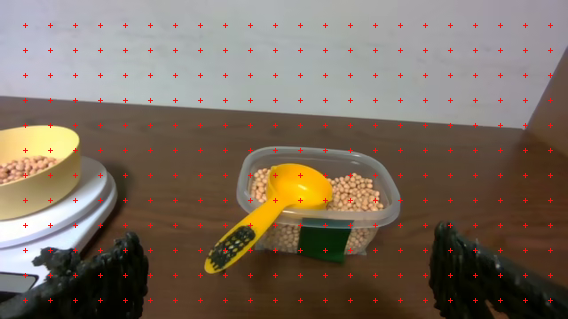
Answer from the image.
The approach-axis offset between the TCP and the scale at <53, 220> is six inches.
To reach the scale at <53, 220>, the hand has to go left.
